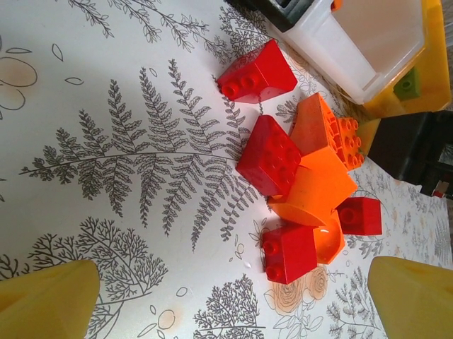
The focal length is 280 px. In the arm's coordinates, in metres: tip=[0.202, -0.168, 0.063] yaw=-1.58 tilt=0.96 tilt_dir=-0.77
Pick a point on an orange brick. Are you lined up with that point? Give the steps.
Orange brick: at (315, 134)
Where the gripper would land, going straight down: (156, 257)
Offset right in the image: about 0.106 m
Offset up in the image: about 0.076 m
Image right, in the arm's axes = (cos(yaw), sin(yaw)) = (cos(-1.58), sin(-1.58)) = (-0.009, -1.000)
Image up, in the arm's axes = (-sin(yaw), cos(yaw)) = (1.000, -0.009)
Move = offset right * image right + offset up * image up = 0.106 * (-0.009, -1.000) + 0.076 * (1.000, -0.009) = (0.075, -0.107) m
Target = tip + move = (0.202, -0.168) + (0.075, -0.107) = (0.277, -0.275) m
Length of the move = sqrt(0.075^2 + (-0.107)^2) = 0.131 m
Lined up (within 0.02 m)? 0.131 >= 0.02, so no
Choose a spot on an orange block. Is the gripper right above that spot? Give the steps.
Orange block: at (318, 191)
Where the gripper would land, going straight down: (156, 257)
Offset right in the image: about 0.104 m
Offset up in the image: about 0.035 m
Image right, in the arm's axes = (cos(yaw), sin(yaw)) = (cos(-1.58), sin(-1.58)) = (-0.009, -1.000)
Image up, in the arm's axes = (-sin(yaw), cos(yaw)) = (1.000, -0.009)
Move = offset right * image right + offset up * image up = 0.104 * (-0.009, -1.000) + 0.035 * (1.000, -0.009) = (0.034, -0.104) m
Target = tip + move = (0.202, -0.168) + (0.034, -0.104) = (0.236, -0.272) m
Length of the move = sqrt(0.034^2 + (-0.104)^2) = 0.109 m
Lined up (within 0.02 m)? 0.109 >= 0.02, so no
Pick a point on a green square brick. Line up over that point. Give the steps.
Green square brick: at (406, 88)
Where the gripper would land, going straight down: (156, 257)
Offset right in the image: about 0.262 m
Offset up in the image: about 0.154 m
Image right, in the arm's axes = (cos(yaw), sin(yaw)) = (cos(-1.58), sin(-1.58)) = (-0.009, -1.000)
Image up, in the arm's axes = (-sin(yaw), cos(yaw)) = (1.000, -0.009)
Move = offset right * image right + offset up * image up = 0.262 * (-0.009, -1.000) + 0.154 * (1.000, -0.009) = (0.152, -0.263) m
Target = tip + move = (0.202, -0.168) + (0.152, -0.263) = (0.354, -0.431) m
Length of the move = sqrt(0.152^2 + (-0.263)^2) = 0.304 m
Already lined up (within 0.02 m)? 0.304 >= 0.02, so no
